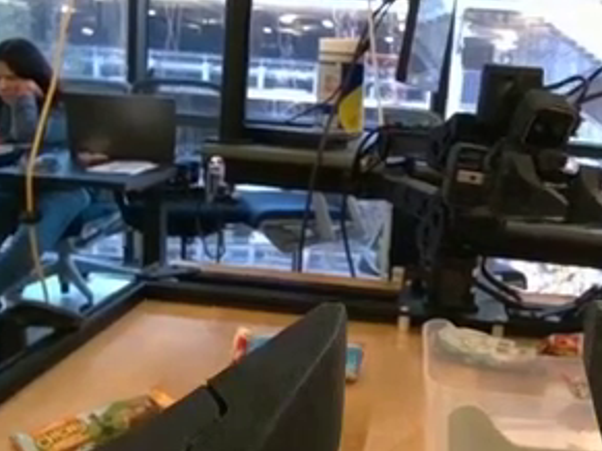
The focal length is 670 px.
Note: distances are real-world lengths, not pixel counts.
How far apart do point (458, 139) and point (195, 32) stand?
298.8 cm

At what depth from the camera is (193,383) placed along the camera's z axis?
2.007 ft

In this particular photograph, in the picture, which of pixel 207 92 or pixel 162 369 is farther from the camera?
pixel 207 92

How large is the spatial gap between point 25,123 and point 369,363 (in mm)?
2143

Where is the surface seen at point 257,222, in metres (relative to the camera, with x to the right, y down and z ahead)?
(-0.185, -0.015, 3.053)

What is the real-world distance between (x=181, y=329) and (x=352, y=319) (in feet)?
0.635

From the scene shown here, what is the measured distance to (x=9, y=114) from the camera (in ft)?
8.142

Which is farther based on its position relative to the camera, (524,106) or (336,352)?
(524,106)

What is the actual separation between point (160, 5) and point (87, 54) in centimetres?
45.9

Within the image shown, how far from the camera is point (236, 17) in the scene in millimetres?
1178

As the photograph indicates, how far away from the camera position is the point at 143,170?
2293mm

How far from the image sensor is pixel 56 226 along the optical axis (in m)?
2.838

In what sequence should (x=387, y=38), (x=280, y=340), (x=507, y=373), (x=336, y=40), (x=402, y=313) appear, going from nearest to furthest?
(x=280, y=340)
(x=507, y=373)
(x=402, y=313)
(x=387, y=38)
(x=336, y=40)

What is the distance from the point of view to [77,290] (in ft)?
10.569

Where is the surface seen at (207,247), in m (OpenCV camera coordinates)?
(-0.389, 0.092, 2.952)

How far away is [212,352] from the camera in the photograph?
68.1cm

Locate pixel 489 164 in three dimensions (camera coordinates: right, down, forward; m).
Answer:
(0.172, -0.056, 0.595)

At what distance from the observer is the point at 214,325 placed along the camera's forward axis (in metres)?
0.751

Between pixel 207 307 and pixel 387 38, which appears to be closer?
pixel 207 307

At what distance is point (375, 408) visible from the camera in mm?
573

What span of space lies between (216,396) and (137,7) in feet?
12.020

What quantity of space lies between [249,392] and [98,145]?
250.7cm

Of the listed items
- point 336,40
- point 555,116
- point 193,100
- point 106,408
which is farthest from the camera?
point 193,100
